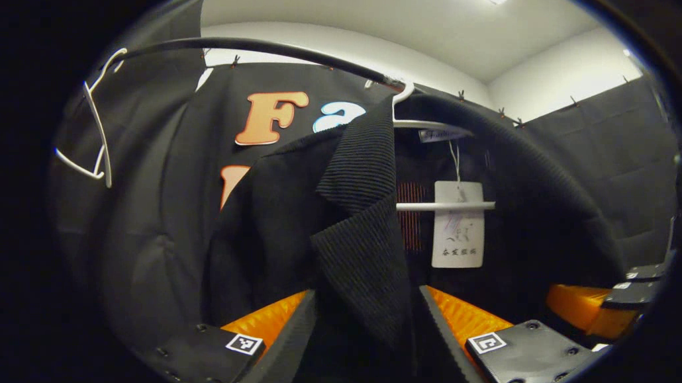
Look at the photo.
Between point (x=457, y=55) and point (x=483, y=167), which is at greater depth?
1: point (x=457, y=55)
2: point (x=483, y=167)
Answer:
1
What depth would a depth sensor at the camera report for point (x=295, y=141)?
1: 15.9 cm
2: 23.7 cm
3: 35.2 cm
Answer:
2
Depth reading at point (x=468, y=291)?
1: 15.6 cm
2: 26.0 cm
Answer:
1
I want to know how far point (x=331, y=242) is from the camera.
1: 26.7 cm
2: 14.7 cm
3: 48.5 cm
Answer:
2
How much distance separates the camera from point (x=283, y=273)?
1: 8.7 cm
2: 17.3 cm
3: 2.2 cm
4: 4.3 cm
Answer:
2
please estimate depth for point (x=455, y=146)
1: 10.2 cm
2: 2.9 cm
3: 19.0 cm
4: 5.4 cm
Answer:
3
